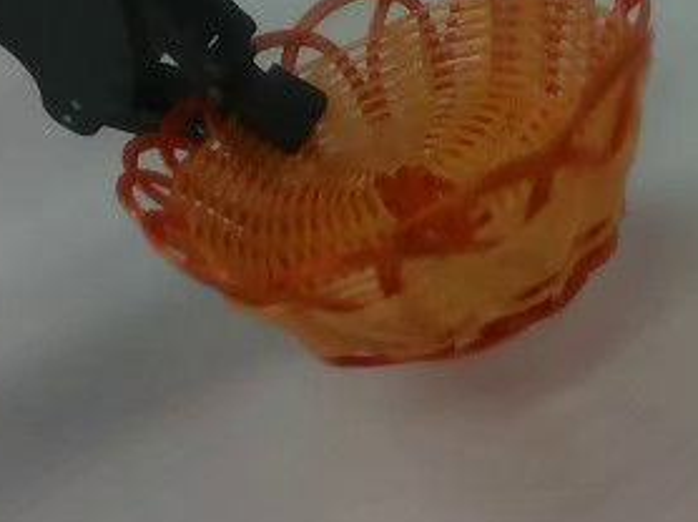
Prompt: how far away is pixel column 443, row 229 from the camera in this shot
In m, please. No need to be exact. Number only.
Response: 0.32

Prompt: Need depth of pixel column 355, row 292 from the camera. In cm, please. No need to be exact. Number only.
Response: 34

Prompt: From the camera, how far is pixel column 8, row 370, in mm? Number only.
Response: 455

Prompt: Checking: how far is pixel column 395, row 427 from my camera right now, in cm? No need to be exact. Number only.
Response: 37

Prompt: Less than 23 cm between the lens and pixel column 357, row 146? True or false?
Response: False.

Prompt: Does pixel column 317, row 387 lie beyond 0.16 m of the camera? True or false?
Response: True.

